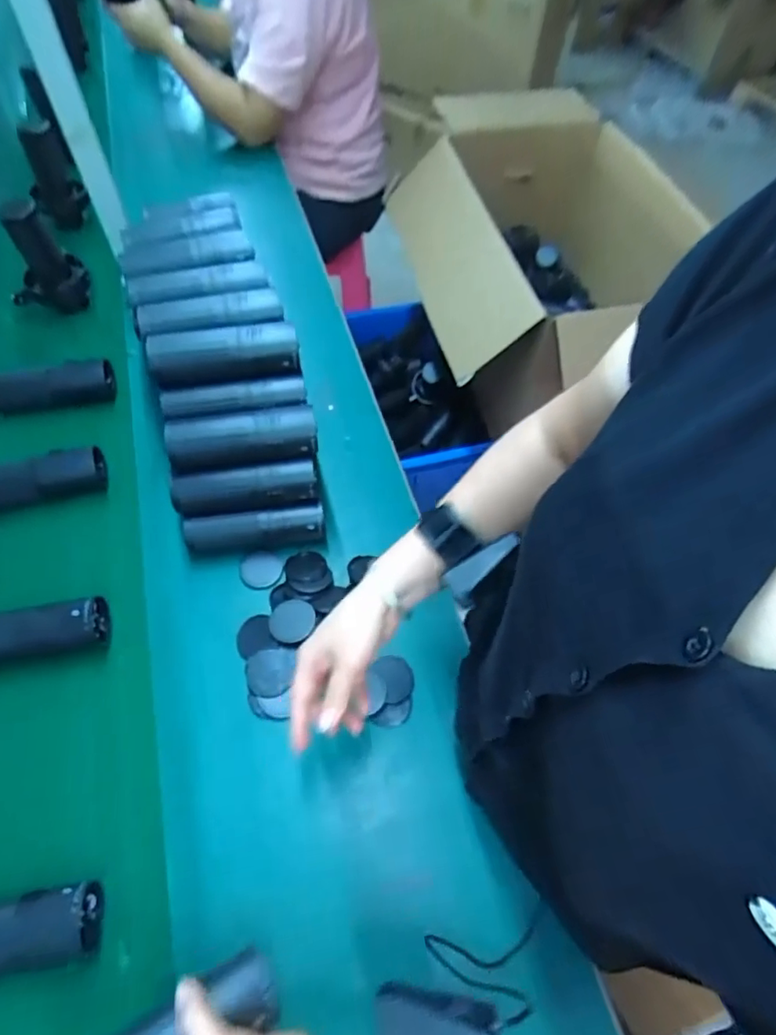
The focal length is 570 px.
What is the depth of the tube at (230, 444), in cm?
64.0
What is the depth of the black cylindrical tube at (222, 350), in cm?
64.7
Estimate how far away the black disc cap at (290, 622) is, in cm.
62.2
